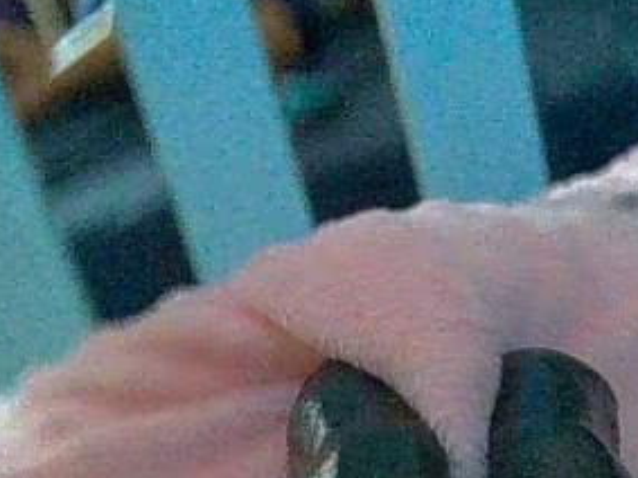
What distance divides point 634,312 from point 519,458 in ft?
0.195

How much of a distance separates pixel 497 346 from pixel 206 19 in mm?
235

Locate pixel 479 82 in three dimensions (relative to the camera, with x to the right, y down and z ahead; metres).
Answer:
(0.057, -0.055, 0.333)

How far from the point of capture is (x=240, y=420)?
113 mm

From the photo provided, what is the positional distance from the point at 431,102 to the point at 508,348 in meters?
0.245

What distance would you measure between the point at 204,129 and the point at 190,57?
0.023 m

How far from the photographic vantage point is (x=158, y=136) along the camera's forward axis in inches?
12.43

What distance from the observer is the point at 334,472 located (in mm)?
71

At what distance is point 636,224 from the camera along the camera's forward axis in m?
0.148

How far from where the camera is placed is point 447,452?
0.077 m

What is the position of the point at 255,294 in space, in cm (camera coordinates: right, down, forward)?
(-0.8, 0.8, 12.2)

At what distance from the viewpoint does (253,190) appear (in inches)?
12.69

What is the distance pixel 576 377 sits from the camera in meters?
0.085

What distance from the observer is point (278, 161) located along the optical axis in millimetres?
323

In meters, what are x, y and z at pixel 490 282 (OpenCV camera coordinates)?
(0.020, 0.005, 0.109)

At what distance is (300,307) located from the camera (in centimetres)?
11.0
